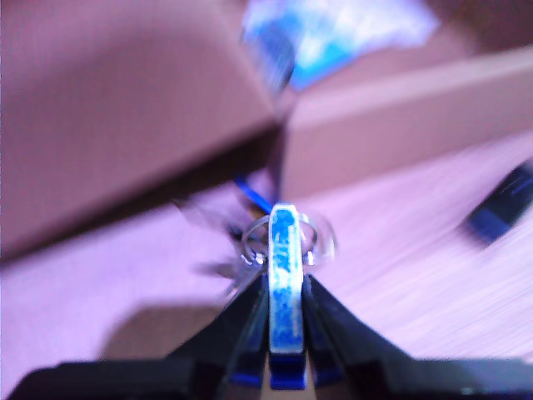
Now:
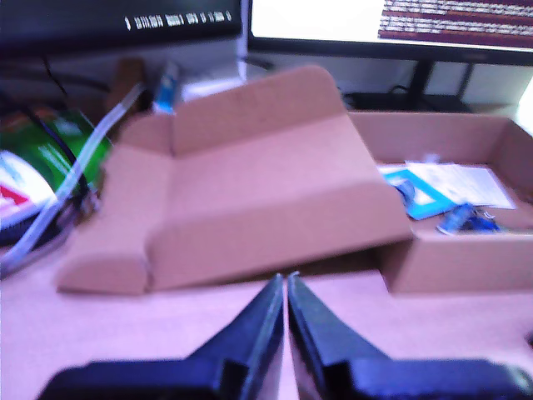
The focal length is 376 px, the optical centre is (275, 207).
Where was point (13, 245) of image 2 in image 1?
out of view
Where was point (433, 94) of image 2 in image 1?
out of view
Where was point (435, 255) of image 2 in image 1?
[323, 137]
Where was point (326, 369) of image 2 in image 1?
on the gripper
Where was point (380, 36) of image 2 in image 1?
out of view
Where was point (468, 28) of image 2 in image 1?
out of view
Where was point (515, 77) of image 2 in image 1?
out of view
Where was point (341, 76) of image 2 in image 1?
out of view
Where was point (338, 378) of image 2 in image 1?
on the gripper
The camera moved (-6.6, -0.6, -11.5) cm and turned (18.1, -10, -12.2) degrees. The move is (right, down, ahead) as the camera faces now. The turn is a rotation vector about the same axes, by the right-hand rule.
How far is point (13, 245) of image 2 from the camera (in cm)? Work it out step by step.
Match in image 1: out of view, so can't triangulate
Depth by eye ≈ 32.1 cm
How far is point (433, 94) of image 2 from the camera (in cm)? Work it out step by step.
Match in image 1: out of view, so can't triangulate
Depth by eye ≈ 64.0 cm
